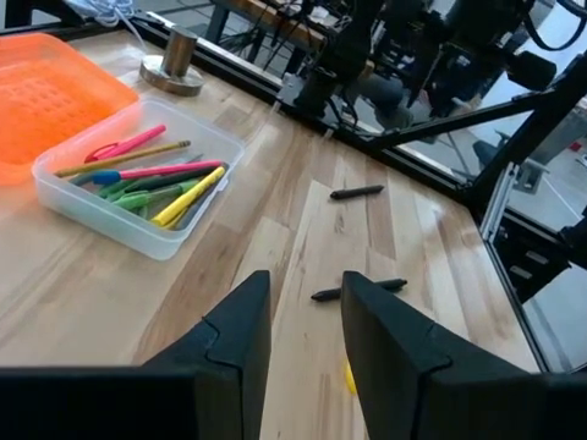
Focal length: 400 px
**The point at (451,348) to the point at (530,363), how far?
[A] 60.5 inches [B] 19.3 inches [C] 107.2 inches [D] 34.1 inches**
[B] 19.3 inches

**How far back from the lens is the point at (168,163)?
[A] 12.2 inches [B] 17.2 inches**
[B] 17.2 inches

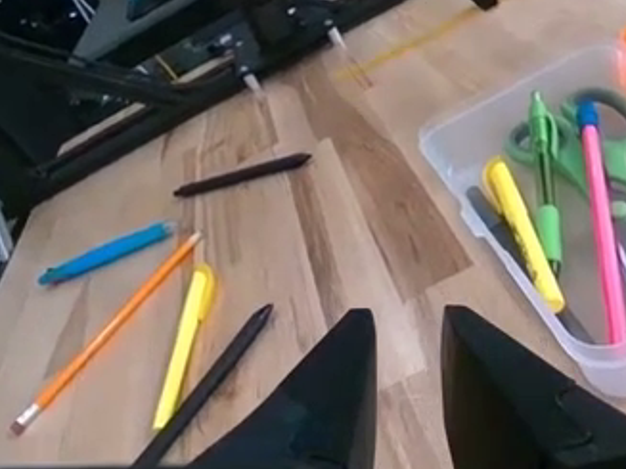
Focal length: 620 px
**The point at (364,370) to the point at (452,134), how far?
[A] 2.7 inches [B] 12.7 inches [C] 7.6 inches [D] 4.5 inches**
[B] 12.7 inches

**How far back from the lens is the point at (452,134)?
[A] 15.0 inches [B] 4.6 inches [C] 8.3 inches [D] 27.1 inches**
[A] 15.0 inches

